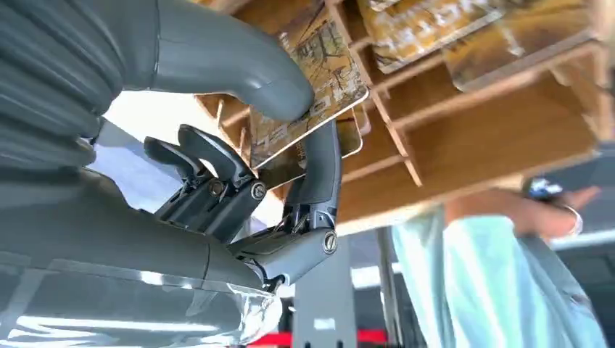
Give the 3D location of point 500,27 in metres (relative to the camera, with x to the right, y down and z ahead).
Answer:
(0.086, -0.067, 0.139)

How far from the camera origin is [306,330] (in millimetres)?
982

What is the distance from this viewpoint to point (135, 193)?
73.65 inches

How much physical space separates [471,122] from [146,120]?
30.4 cm

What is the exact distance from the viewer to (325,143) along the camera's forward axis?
0.435ft

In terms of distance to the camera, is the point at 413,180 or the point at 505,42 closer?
the point at 505,42

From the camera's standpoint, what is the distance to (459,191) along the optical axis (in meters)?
0.202

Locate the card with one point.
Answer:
(336, 71)

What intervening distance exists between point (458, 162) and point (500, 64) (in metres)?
0.081

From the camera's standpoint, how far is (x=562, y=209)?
1.687 feet

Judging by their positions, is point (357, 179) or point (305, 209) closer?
point (305, 209)

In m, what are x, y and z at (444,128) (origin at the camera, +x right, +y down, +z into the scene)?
(0.099, -0.035, 0.229)

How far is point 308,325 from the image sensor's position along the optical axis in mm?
989

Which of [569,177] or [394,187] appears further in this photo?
[569,177]

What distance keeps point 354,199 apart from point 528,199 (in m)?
0.418

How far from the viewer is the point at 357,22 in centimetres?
15.4

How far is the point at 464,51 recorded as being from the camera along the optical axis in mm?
146
